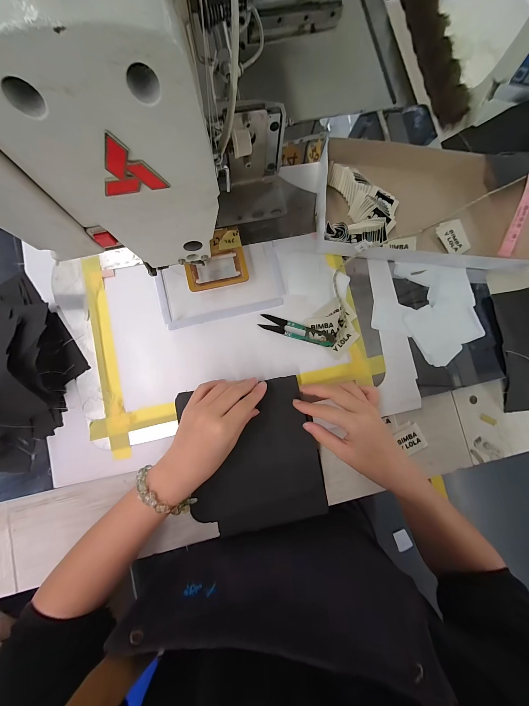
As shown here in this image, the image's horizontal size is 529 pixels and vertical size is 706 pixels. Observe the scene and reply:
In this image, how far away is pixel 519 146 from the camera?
15.68 inches

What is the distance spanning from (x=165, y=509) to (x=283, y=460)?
0.16 metres

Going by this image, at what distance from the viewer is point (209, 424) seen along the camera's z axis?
24.5cm

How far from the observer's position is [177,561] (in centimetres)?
29.7

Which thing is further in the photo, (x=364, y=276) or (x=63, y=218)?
(x=364, y=276)

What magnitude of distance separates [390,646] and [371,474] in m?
0.12

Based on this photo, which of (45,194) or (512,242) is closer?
(45,194)

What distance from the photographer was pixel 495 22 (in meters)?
0.45

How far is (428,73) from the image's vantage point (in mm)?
406

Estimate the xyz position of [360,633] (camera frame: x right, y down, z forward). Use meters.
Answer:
(0.075, 0.221, 0.192)

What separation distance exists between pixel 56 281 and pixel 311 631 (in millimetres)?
480

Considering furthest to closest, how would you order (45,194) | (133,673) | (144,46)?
1. (133,673)
2. (45,194)
3. (144,46)

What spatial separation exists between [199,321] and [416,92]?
1.758 ft

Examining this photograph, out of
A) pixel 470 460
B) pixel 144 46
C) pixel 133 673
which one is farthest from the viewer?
pixel 470 460

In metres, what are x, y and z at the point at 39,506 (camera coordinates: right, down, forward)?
(-0.293, 0.200, 0.316)

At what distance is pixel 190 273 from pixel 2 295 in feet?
0.83

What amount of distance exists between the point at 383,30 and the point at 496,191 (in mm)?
347

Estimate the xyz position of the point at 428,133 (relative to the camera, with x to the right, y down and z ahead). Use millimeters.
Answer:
(261, -350, 388)

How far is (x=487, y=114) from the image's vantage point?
0.38 metres

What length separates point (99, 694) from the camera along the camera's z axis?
0.570 ft

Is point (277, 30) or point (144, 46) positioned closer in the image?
point (144, 46)

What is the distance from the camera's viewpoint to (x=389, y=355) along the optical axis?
34.5 cm

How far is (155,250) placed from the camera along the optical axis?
0.771 feet
